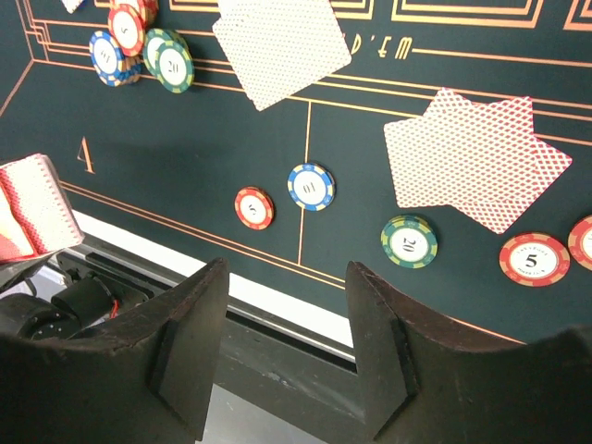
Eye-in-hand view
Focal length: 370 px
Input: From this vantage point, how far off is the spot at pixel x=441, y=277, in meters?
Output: Approximately 0.279 meters.
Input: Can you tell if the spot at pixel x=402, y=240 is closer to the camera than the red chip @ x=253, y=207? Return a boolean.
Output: True
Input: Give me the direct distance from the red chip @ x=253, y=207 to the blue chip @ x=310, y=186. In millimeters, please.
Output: Approximately 64 millimeters.
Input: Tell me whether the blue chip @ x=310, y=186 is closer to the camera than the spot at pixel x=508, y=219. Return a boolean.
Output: False
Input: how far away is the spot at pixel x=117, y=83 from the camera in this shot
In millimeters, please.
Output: Approximately 331 millimeters.
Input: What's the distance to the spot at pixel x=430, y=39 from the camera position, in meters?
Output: Approximately 0.218 meters.
